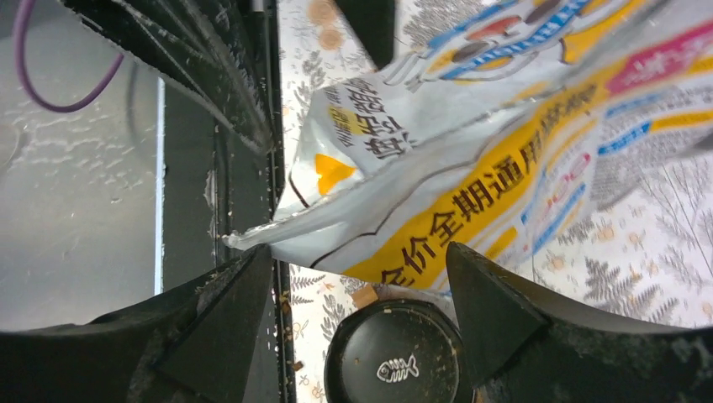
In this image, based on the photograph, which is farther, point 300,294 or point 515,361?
point 300,294

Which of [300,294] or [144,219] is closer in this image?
[300,294]

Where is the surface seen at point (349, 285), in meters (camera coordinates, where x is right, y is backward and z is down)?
(-0.011, -0.369, 0.080)

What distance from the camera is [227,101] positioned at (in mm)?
131

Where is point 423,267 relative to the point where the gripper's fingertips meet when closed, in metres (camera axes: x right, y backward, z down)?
(0.029, -0.015, 0.010)

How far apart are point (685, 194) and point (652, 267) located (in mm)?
84

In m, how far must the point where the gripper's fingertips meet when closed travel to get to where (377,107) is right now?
0.075

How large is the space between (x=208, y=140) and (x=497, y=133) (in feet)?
1.126

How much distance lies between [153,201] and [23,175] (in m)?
0.166

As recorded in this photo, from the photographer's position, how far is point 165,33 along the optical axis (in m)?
0.121

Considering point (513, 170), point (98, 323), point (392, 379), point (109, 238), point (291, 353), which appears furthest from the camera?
point (109, 238)

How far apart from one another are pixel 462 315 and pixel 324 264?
5.6 cm

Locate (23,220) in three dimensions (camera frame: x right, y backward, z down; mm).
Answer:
(-380, -405, 17)

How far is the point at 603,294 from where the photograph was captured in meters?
0.350

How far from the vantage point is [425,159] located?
15.0 cm

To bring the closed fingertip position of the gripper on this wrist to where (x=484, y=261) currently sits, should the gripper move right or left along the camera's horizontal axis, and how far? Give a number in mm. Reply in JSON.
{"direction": "right", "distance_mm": 41}

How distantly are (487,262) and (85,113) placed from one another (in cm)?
49.9

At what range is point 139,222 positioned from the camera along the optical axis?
39.5cm

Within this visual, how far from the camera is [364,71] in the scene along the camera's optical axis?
41.5 cm

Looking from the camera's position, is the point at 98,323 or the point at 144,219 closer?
the point at 98,323

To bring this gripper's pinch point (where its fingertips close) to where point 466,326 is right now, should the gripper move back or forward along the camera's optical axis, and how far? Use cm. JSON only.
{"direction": "back", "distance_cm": 2.9}

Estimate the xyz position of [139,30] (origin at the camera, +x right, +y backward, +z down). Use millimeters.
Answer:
(-77, -125, -61)

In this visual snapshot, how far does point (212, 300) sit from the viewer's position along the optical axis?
0.298ft

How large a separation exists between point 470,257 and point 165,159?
1.281ft

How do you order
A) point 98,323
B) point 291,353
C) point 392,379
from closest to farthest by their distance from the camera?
point 98,323
point 392,379
point 291,353

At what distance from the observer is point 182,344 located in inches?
3.00

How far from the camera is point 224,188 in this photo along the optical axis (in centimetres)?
39.7
